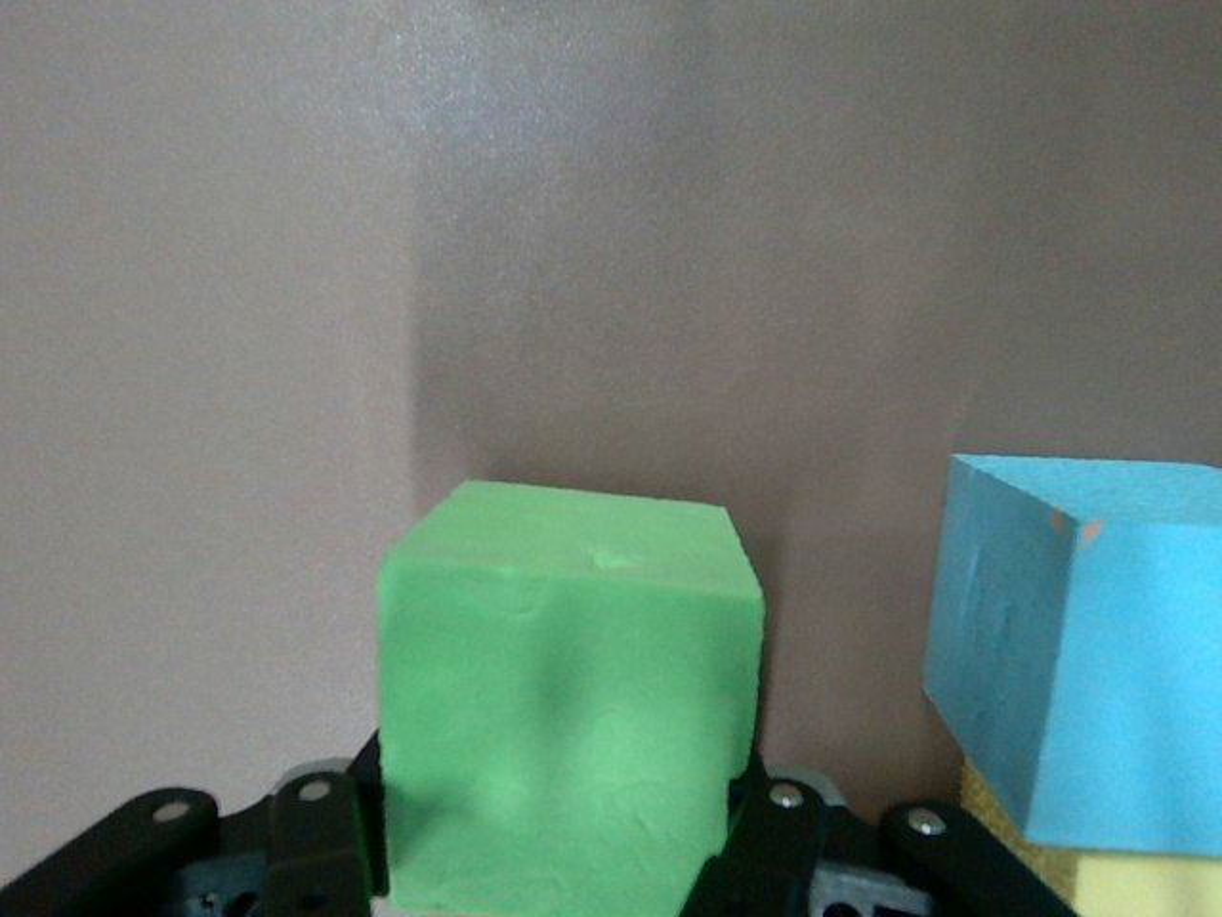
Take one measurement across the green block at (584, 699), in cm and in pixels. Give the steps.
Actual span ≈ 5.9 cm
Opposite edges: (380, 699), (755, 699)
Span in pixels = 755 - 380 = 375 px
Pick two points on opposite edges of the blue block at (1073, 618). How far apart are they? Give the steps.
Actual span ≈ 8.0 cm
Opposite edges: (1073, 459), (1073, 845)
Span in pixels = 845 - 459 = 386 px
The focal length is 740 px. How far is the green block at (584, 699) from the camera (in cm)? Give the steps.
Distance = focal length * actual span / span in pixels = 740 * 5.9 / 375 = 11.6 cm
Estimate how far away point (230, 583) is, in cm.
18.3
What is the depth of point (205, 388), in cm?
17.3
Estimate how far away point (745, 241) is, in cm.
16.6
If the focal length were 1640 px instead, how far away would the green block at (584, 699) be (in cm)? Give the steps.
Distance = focal length * actual span / span in pixels = 1640 * 5.9 / 375 = 25.8 cm
